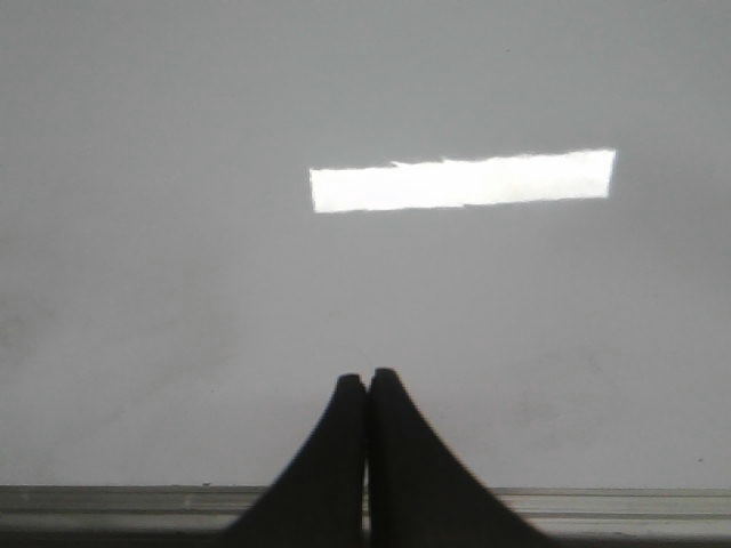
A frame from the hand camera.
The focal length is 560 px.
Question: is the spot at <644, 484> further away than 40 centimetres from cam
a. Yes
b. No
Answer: b.

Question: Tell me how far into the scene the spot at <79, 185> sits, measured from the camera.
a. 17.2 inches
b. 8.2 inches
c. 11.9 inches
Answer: c.

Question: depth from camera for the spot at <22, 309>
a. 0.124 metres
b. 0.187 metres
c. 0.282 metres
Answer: c.

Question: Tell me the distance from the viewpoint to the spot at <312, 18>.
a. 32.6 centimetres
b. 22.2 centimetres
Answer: a.

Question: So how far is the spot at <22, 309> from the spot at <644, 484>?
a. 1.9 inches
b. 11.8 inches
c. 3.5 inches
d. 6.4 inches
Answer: b.

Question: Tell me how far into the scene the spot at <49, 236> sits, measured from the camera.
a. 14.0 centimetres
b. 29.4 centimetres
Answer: b.

